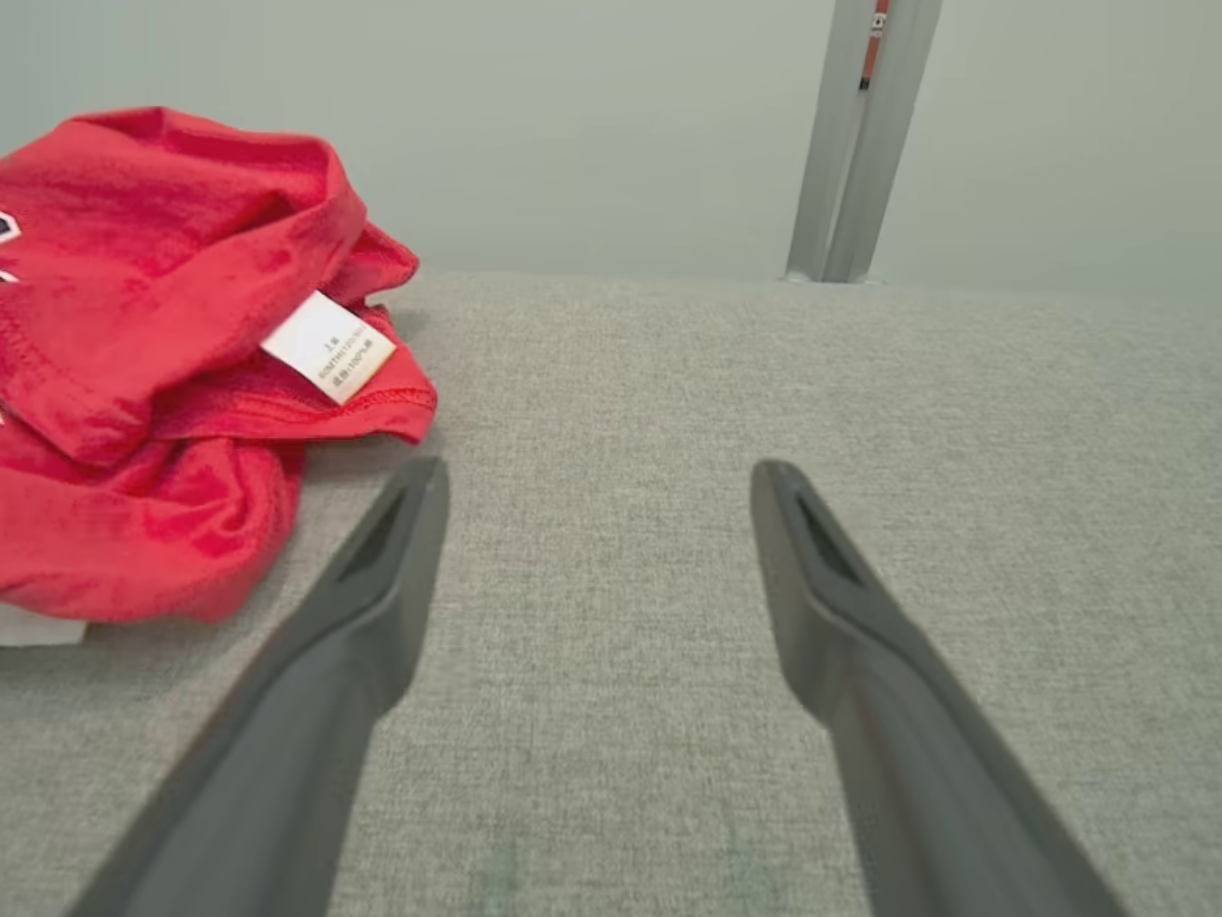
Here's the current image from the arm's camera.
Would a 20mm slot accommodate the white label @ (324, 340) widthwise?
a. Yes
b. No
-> b
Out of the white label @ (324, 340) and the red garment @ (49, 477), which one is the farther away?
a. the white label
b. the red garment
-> a
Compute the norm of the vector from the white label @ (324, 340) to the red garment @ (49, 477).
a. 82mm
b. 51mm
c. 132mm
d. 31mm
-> a
